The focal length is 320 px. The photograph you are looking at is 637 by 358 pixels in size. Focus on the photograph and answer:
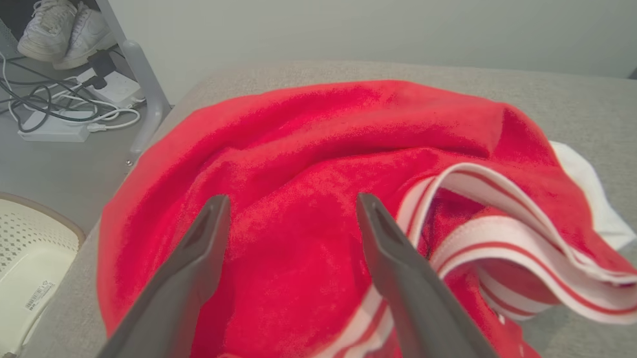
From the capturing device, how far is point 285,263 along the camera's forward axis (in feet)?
0.453

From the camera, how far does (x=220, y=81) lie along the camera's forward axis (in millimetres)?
327

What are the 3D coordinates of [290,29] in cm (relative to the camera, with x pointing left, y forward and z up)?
(4.7, 53.6, 25.4)

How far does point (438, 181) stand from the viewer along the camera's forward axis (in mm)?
124

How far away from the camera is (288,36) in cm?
54.5

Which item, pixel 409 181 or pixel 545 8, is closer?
pixel 409 181

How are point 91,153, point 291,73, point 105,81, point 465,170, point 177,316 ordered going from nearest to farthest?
point 177,316, point 465,170, point 291,73, point 91,153, point 105,81

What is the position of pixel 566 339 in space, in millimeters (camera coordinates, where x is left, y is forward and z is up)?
(-124, 159, -80)

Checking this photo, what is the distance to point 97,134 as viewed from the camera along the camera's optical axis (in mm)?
796

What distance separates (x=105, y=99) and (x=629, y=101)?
1082mm

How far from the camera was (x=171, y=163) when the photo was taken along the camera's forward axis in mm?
145

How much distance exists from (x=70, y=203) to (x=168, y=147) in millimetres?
696

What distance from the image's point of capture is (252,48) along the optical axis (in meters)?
0.568

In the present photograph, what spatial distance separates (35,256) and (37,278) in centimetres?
6.0

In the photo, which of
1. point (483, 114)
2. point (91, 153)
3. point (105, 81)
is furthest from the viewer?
point (105, 81)

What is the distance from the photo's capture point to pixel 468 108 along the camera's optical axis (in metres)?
0.155

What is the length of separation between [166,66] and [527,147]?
0.648 m

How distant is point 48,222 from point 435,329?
0.644m

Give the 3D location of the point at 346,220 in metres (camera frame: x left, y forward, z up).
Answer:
(-0.012, 0.142, -0.018)

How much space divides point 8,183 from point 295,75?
0.839 m

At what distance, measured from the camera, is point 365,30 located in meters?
0.525

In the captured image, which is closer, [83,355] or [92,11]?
[83,355]

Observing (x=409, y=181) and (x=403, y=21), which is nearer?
(x=409, y=181)
